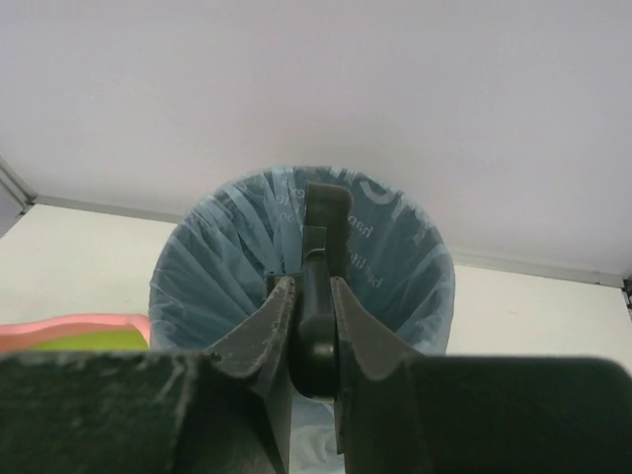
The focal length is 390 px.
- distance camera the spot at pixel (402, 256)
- 13.8 in
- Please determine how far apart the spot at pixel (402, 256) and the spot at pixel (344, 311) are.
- 10.1 in
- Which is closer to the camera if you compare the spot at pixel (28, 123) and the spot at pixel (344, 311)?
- the spot at pixel (344, 311)
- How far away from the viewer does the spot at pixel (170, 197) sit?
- 28.7 in
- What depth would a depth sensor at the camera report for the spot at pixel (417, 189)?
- 22.1 in
